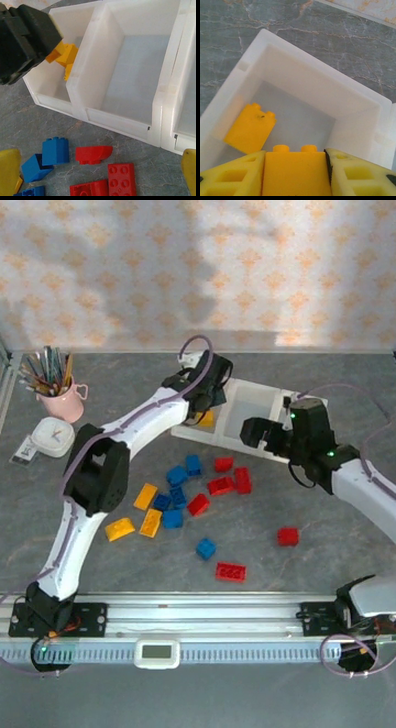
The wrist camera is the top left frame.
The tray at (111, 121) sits 12.0 cm from the gripper's fingertips.
